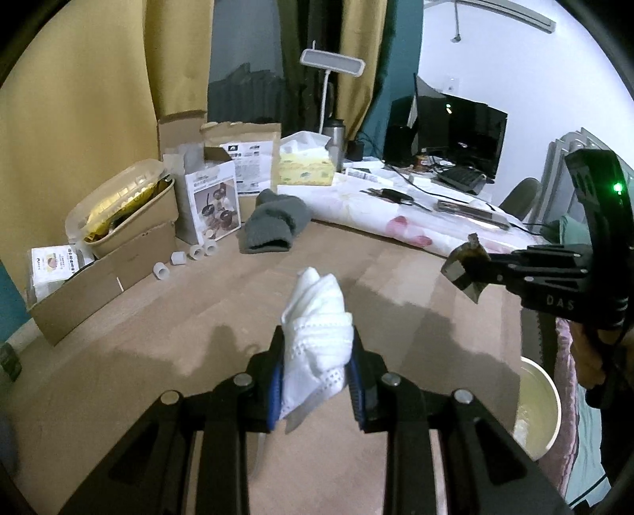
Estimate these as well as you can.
[request] Out of the spot at pixel 415,360 and the spot at pixel 375,302, which one is the farther away? Answer in a sentence.
[reply] As for the spot at pixel 415,360 and the spot at pixel 375,302, the farther away is the spot at pixel 375,302.
[request] Out of the spot at pixel 313,399 and the spot at pixel 431,319, which one is the farther away? Answer in a sentence.
[reply] As for the spot at pixel 313,399 and the spot at pixel 431,319, the farther away is the spot at pixel 431,319.
[request] Out of the spot at pixel 305,173 and the spot at pixel 258,81, which one is the farther away? Answer in a sentence.
[reply] As for the spot at pixel 305,173 and the spot at pixel 258,81, the farther away is the spot at pixel 258,81.
[request] Find the distance between the spot at pixel 305,173 and the spot at pixel 415,360. Report lengths in m. Answer in a sentence.
[reply] The spot at pixel 305,173 and the spot at pixel 415,360 sit about 0.406 m from each other.
[request] The spot at pixel 375,302 is how far from the spot at pixel 431,319? Report lengths in m. Answer in a sentence.
[reply] The estimated distance from the spot at pixel 375,302 to the spot at pixel 431,319 is 0.072 m.
[request] Find the distance between the spot at pixel 343,376 and the camera. Report lengths in m. Answer in a sentence.
[reply] From the viewpoint of this photo, the spot at pixel 343,376 is 0.091 m away.
